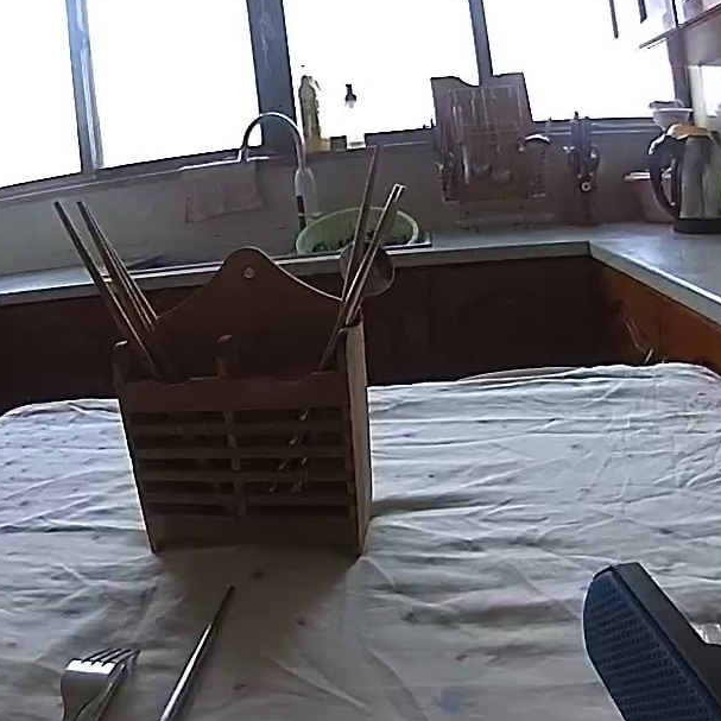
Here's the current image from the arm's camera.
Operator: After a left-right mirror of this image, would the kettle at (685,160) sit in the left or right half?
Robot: left
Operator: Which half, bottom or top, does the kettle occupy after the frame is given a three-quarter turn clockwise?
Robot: top
